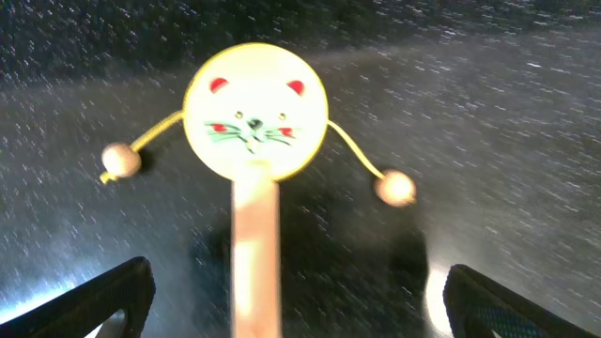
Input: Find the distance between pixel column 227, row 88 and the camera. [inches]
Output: 4.5
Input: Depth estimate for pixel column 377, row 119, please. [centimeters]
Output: 11.8
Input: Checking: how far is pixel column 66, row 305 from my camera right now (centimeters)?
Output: 6.4
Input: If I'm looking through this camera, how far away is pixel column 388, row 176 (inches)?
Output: 4.3
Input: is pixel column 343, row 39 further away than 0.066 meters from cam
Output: Yes.
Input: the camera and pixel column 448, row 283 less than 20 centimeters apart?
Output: Yes.
